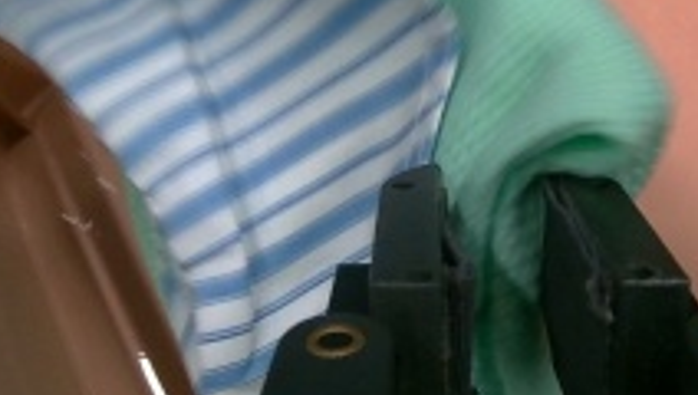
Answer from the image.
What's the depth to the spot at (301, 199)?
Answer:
Approximately 0.111 meters.
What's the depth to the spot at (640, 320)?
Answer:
Approximately 0.069 meters.
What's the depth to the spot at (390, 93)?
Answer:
Approximately 0.103 meters.
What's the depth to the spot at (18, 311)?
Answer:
Approximately 0.185 meters.
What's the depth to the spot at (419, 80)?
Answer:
Approximately 0.101 meters.
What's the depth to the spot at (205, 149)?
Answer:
Approximately 0.112 meters.
